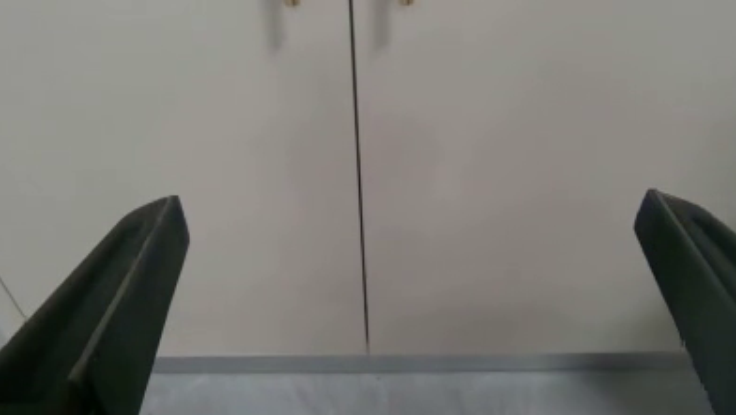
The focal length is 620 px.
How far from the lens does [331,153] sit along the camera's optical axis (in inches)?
21.39

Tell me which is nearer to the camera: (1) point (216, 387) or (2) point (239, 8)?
(2) point (239, 8)

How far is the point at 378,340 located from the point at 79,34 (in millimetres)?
442

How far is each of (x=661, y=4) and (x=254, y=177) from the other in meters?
0.358

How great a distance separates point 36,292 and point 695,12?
0.671 metres

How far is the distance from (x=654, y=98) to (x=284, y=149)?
0.315 m

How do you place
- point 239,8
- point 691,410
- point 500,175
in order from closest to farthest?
point 239,8
point 500,175
point 691,410

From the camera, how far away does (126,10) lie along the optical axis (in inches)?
18.10

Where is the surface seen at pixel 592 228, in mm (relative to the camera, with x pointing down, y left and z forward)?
(21, -221, 605)

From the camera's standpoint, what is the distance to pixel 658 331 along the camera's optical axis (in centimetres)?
70.8

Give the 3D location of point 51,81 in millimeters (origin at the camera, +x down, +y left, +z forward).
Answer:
(-100, 253, 495)

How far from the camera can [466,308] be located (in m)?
0.680

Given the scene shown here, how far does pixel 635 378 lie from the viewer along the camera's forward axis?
0.811m

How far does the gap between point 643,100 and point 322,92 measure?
267 mm

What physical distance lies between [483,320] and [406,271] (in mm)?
121

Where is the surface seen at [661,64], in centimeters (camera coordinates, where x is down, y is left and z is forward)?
(-11.4, -23.4, 49.4)

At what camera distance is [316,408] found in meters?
0.786

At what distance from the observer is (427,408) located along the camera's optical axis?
783 mm

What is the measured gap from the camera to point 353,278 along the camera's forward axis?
0.646 m

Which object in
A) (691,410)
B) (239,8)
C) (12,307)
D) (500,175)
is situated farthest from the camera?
(691,410)

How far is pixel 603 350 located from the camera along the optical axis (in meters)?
0.728

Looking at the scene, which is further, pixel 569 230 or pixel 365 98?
pixel 569 230

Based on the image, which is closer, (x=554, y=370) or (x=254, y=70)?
(x=254, y=70)
